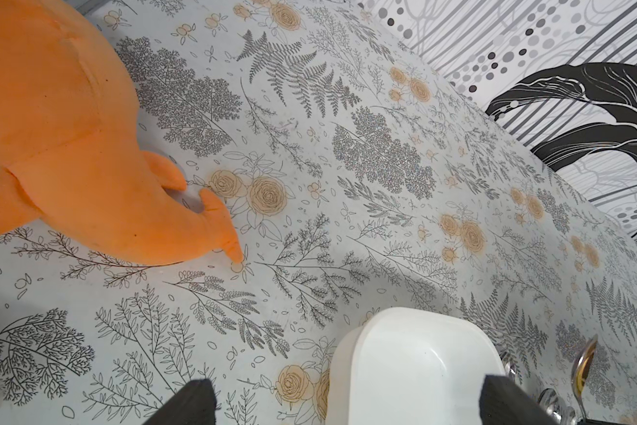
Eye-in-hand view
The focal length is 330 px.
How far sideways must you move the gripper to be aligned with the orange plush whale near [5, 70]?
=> 185 mm to the left
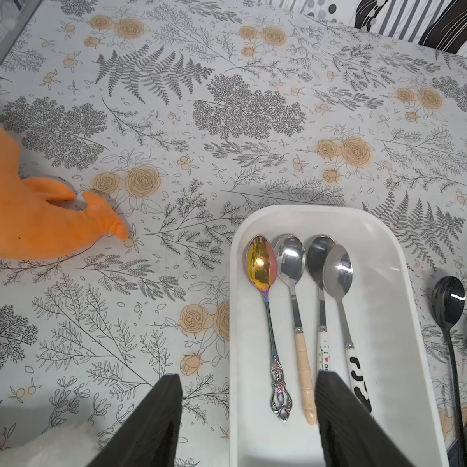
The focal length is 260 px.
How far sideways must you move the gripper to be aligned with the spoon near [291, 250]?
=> 49 mm to the right
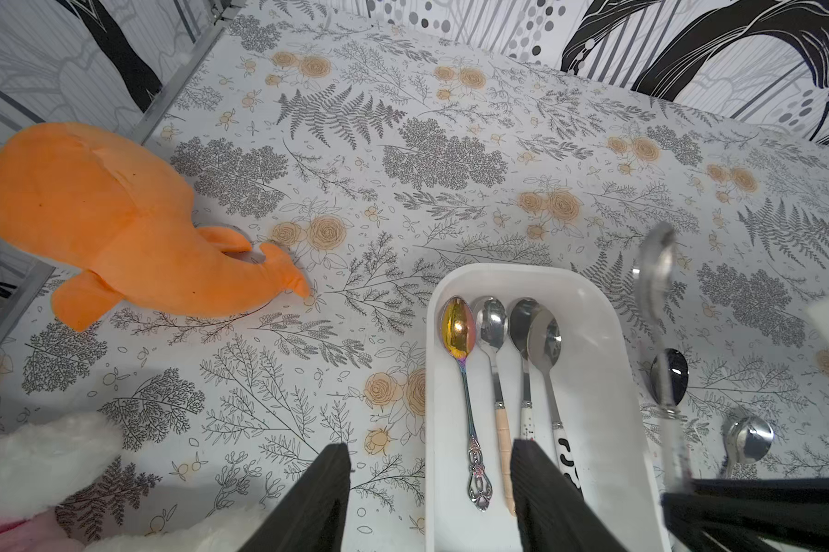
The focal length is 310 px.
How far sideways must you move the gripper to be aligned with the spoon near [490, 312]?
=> 61 mm to the right
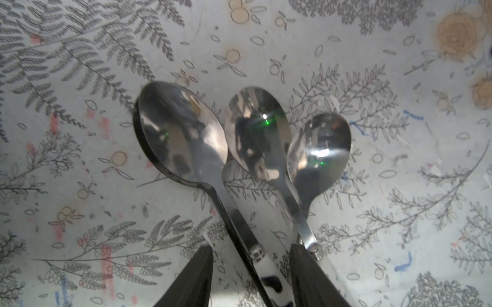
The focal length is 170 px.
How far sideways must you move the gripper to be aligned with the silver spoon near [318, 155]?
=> 37 mm to the right
